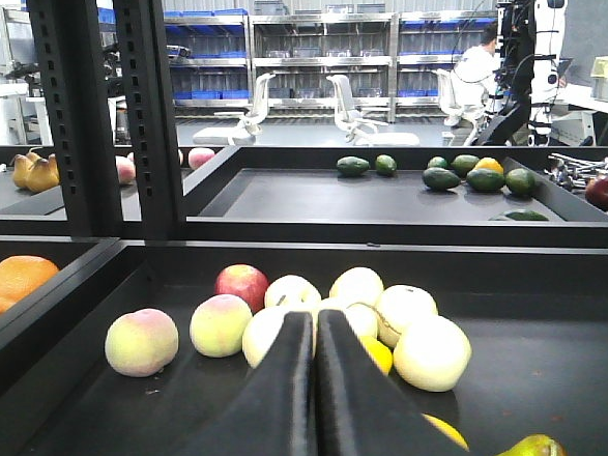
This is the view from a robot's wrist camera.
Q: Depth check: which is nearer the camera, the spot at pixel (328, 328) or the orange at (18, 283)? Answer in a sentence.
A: Of the spot at pixel (328, 328) and the orange at (18, 283), the shallower in depth is the spot at pixel (328, 328).
